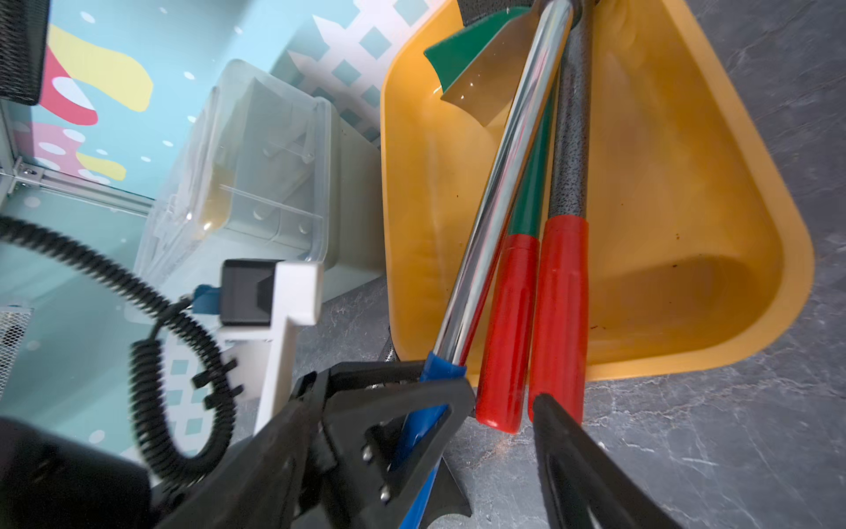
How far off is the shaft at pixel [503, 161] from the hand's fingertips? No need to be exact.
15 centimetres
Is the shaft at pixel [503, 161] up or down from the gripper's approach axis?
up
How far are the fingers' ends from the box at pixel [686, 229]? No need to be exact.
22 centimetres
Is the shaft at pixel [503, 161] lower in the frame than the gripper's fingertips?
no
